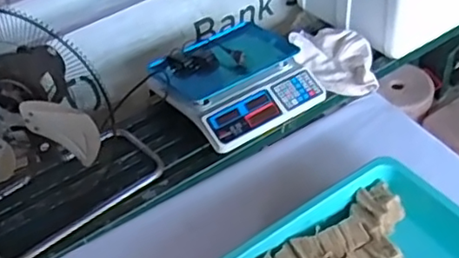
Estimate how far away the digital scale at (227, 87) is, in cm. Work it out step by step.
Edges: (180, 111), (298, 48)
True span ≈ 33.1 cm
Span in the image = √((298 - 180)² + (111 - 48)²) = 134 px
Focal length ≈ 590 px
Depth = focal length × true span / span in the image = 590 × 33.1 / 134 = 145.7 cm
